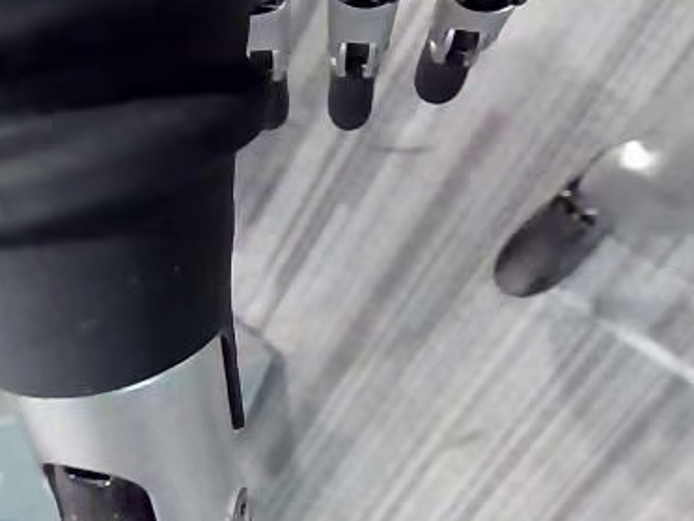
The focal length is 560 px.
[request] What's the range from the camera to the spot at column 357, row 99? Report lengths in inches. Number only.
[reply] 6.6
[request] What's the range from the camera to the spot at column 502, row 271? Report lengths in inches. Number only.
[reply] 25.6
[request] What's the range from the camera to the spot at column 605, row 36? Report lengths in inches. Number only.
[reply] 24.0
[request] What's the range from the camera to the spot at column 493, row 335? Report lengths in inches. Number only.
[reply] 26.0
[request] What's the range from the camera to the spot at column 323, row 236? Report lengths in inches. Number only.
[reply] 29.1
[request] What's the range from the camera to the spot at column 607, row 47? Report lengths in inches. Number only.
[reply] 24.0
